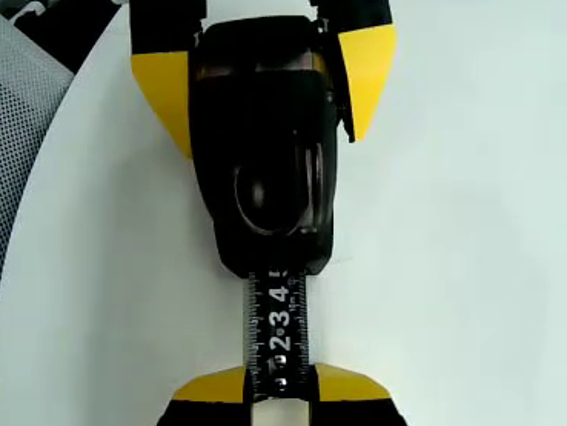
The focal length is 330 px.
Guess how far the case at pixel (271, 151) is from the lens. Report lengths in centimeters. 8.9 cm.
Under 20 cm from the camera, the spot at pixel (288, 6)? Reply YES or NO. NO.
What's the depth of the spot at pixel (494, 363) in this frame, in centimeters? 11.7 cm.
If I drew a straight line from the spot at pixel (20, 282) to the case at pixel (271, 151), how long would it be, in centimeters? 17.9 cm.
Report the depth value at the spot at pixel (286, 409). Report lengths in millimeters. 118 mm.
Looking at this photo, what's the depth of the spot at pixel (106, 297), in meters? 0.143 m.
